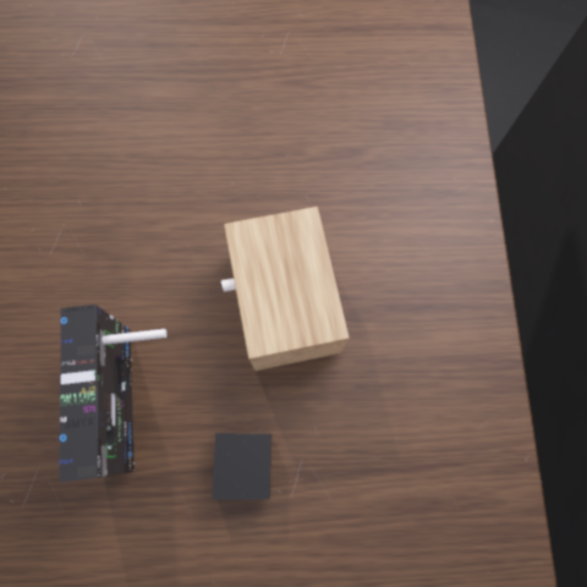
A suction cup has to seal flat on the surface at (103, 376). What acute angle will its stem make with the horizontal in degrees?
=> 1
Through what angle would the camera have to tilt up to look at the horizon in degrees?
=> 74
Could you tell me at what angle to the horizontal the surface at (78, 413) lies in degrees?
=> 0
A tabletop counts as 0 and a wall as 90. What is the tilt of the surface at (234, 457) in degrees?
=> 0
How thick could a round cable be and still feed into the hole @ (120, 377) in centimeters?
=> 4
